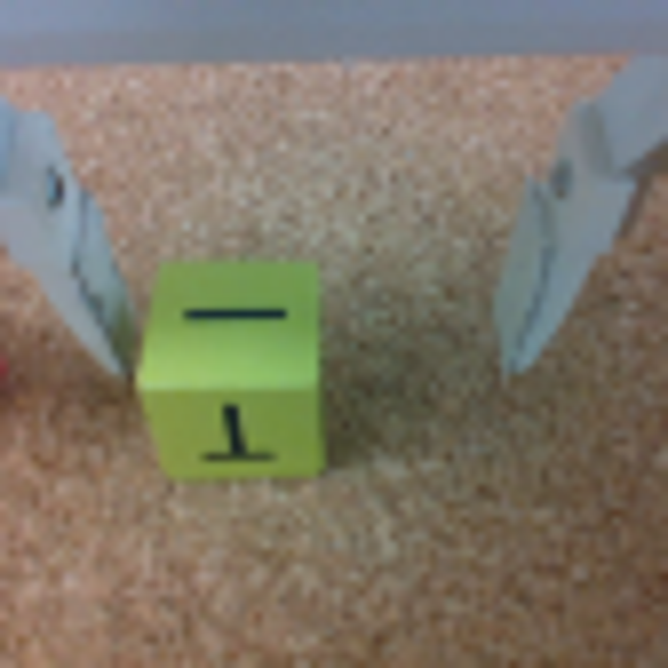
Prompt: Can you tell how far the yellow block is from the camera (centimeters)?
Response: around 15.3 cm

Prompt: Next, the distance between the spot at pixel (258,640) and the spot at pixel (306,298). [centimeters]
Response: around 6.5 cm

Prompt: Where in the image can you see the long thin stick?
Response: long thin stick not found

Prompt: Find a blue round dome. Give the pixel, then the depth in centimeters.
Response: no blue round dome in this image

